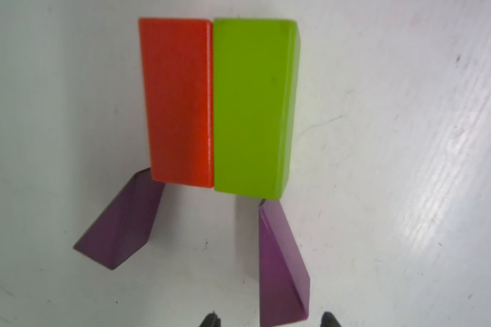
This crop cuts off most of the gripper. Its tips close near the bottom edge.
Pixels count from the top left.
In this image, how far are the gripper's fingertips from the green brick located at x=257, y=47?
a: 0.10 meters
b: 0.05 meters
a
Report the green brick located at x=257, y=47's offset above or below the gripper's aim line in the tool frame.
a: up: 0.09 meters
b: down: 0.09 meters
a
